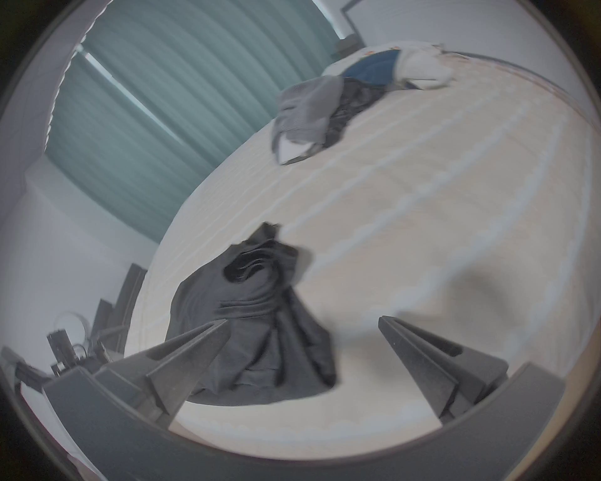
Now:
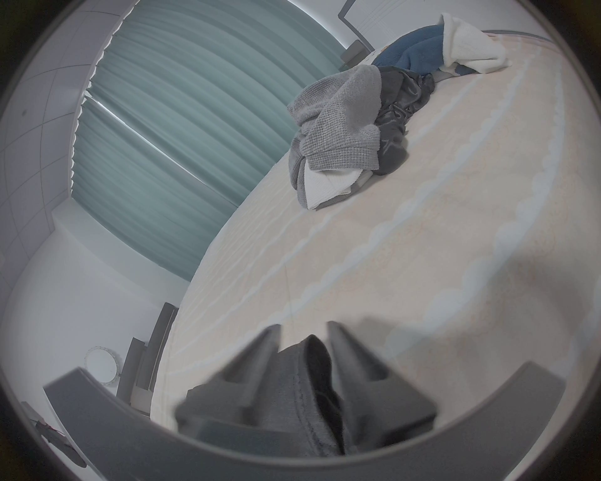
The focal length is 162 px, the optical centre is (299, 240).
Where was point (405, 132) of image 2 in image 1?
[346, 125]
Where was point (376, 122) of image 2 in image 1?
[331, 116]
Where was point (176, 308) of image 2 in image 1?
[143, 268]
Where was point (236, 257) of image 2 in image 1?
[220, 202]
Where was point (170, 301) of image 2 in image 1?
[136, 262]
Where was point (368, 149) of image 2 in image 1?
[319, 132]
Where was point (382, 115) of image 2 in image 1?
[337, 112]
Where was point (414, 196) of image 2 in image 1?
[335, 157]
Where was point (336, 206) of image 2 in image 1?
[297, 163]
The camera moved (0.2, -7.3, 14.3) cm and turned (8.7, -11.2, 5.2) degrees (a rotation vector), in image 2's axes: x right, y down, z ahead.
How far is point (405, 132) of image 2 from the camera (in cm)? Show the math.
Same point in image 1: (346, 125)
Lens distortion: too large to triangulate
Estimated depth ~ 17.3 cm
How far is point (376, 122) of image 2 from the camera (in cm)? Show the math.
Same point in image 1: (331, 116)
Lens distortion: too large to triangulate
Estimated depth ~ 18.4 cm
